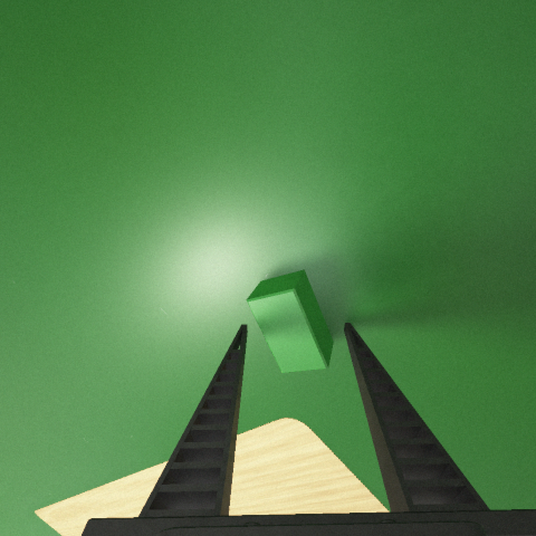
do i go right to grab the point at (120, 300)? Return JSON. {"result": false}
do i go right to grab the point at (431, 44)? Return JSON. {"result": true}
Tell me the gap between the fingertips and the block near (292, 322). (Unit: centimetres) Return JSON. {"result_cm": 1.8}
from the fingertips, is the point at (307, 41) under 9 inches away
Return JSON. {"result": true}
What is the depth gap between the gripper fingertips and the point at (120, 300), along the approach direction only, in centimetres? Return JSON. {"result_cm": 5.0}
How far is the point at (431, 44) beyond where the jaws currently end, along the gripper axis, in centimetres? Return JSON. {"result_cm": 1.1}
